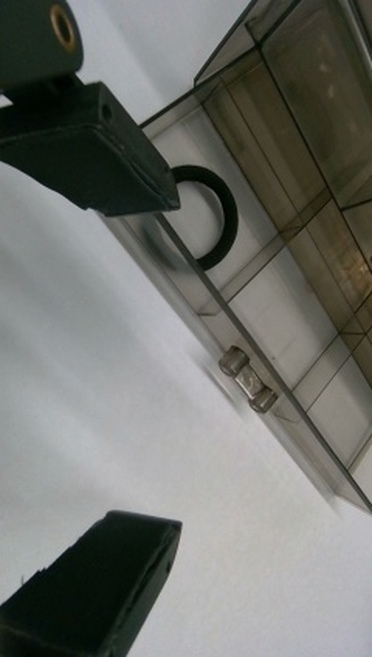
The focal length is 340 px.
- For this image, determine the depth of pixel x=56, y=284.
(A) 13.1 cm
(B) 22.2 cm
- (A) 13.1 cm
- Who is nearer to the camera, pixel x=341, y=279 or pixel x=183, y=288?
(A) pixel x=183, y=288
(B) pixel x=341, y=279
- (A) pixel x=183, y=288
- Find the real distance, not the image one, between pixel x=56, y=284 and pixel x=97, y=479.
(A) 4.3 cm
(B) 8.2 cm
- (B) 8.2 cm
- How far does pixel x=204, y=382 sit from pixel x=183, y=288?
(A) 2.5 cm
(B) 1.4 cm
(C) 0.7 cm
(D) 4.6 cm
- (D) 4.6 cm
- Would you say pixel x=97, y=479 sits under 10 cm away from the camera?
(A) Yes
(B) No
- (B) No
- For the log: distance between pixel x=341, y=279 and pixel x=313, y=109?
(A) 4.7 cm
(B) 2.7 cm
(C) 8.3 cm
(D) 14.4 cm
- (C) 8.3 cm
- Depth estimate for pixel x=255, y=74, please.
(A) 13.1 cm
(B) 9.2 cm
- (A) 13.1 cm
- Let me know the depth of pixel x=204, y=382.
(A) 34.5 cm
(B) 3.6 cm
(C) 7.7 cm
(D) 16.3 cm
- (D) 16.3 cm
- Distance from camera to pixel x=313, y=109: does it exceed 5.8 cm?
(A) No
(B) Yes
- (B) Yes
